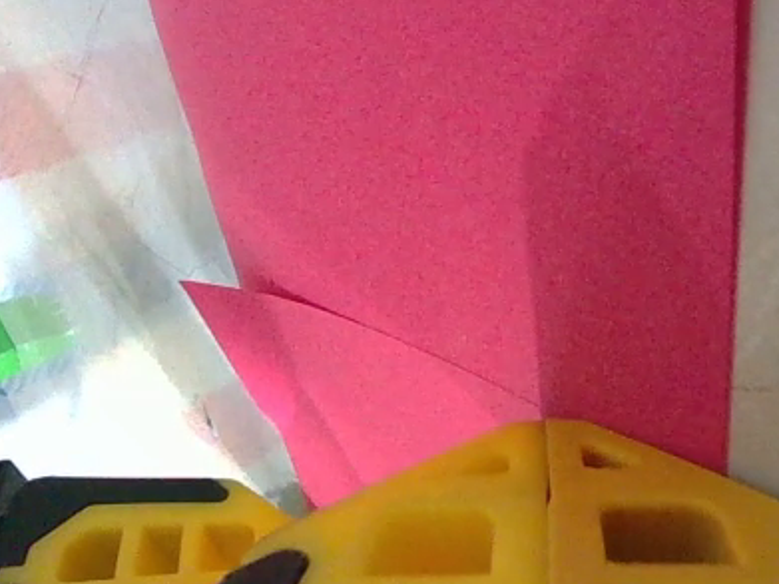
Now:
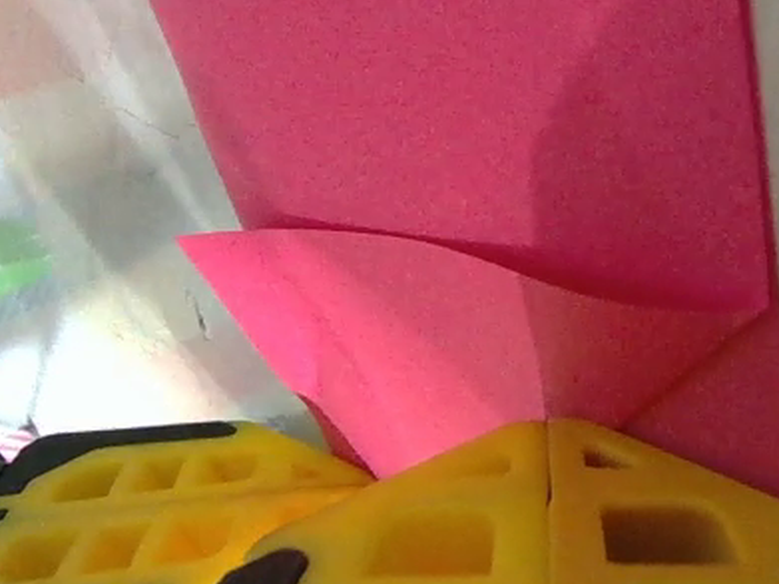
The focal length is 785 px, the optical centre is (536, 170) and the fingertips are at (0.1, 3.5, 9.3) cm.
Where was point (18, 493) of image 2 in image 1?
[22, 564]
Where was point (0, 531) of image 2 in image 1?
out of view
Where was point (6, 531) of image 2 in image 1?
out of view
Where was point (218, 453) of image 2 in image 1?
[213, 525]
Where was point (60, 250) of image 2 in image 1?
[82, 321]
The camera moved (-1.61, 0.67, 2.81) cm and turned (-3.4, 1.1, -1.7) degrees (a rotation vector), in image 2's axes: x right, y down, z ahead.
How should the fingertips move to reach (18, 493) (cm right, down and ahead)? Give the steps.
In image 1: (22, 564)
Lens distortion: too large to triangulate
Estimated depth ≈ 13.5 cm
Right of the camera = (x − centre x) × depth ÷ focal length = (18 − 536) × 13.5 ÷ 785 = -8.9 cm
Down from the camera = (y − centre y) × depth ÷ focal length = (493 − 170) × 13.5 ÷ 785 = 5.6 cm
Offset = (right, down, depth) − fingertips = (-8.9, 5.6, 13.5) − (0.1, 3.5, 9.3) = (-9.0, 2.1, 4.2) cm
Between the fingers? no
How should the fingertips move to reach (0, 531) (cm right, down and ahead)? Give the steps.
In image 1: out of view, so can't triangulate
Estimated depth ≈ 12.6 cm
Right of the camera = (x − centre x) × depth ÷ focal length = (0 − 536) × 12.6 ÷ 785 = -8.6 cm
Down from the camera = (y − centre y) × depth ÷ focal length = (531 − 170) × 12.6 ÷ 785 = 5.8 cm
Offset = (right, down, depth) − fingertips = (-8.6, 5.8, 12.6) − (0.1, 3.5, 9.3) = (-8.7, 2.3, 3.3) cm
Between the fingers? no
